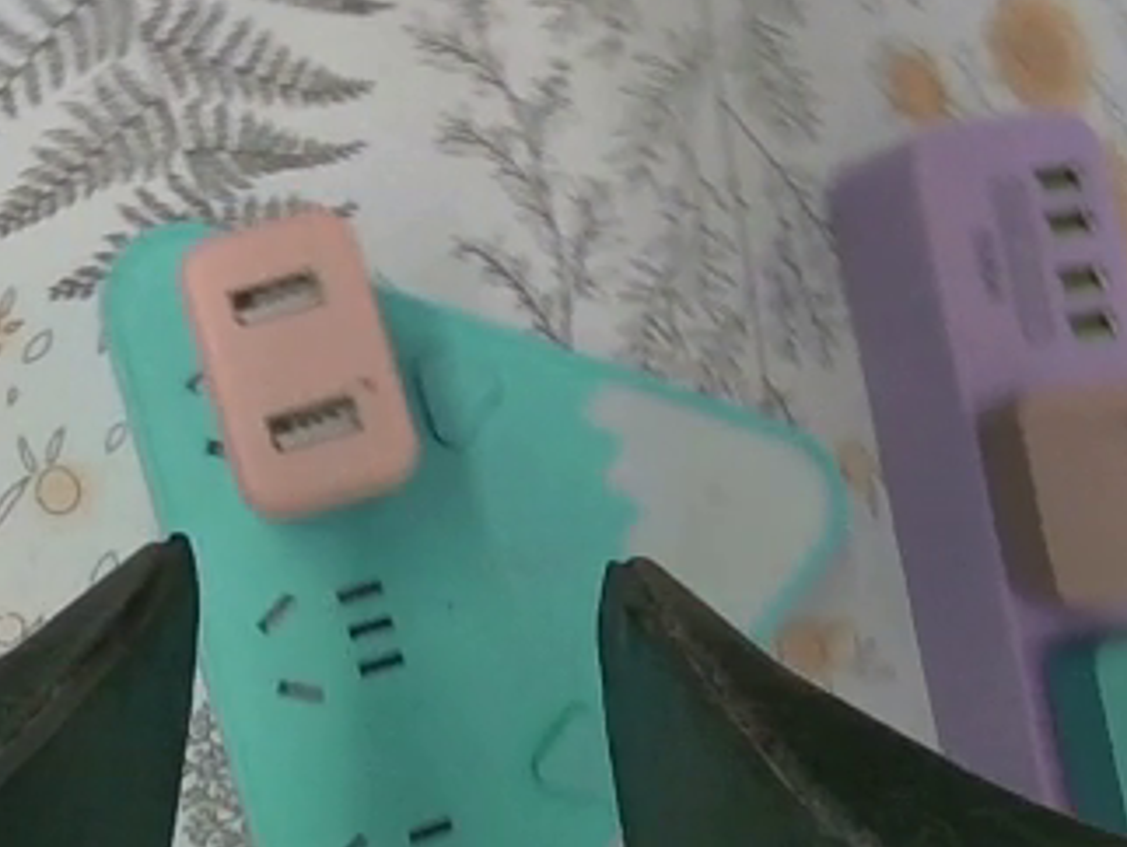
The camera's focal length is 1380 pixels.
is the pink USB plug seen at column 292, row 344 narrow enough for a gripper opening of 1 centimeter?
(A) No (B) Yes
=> A
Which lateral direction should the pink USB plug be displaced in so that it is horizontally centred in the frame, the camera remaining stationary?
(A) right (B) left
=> A
